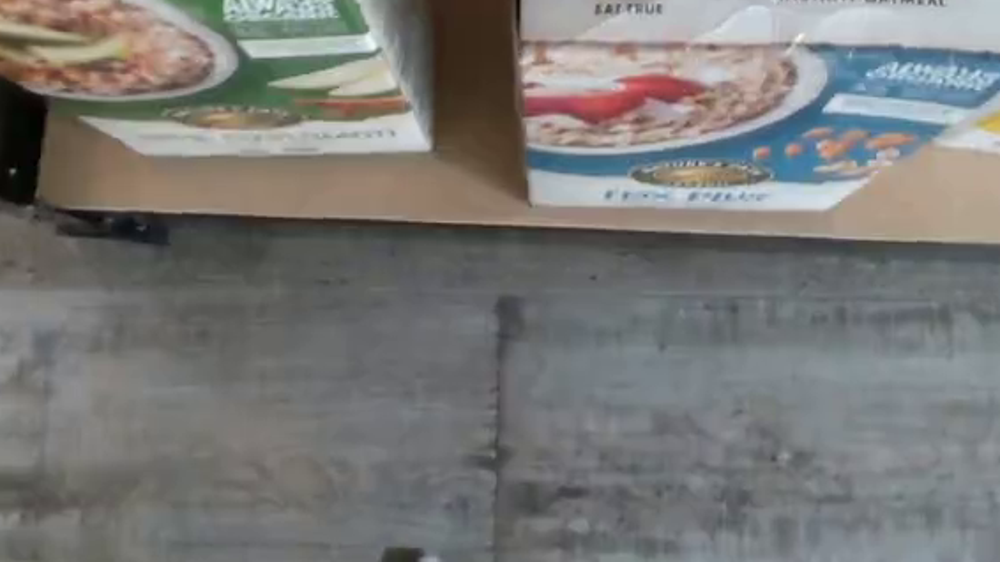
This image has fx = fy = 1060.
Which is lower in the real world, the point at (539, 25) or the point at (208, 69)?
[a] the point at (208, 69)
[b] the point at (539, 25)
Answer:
a
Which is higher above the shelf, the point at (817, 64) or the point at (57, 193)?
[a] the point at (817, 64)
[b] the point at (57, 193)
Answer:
a
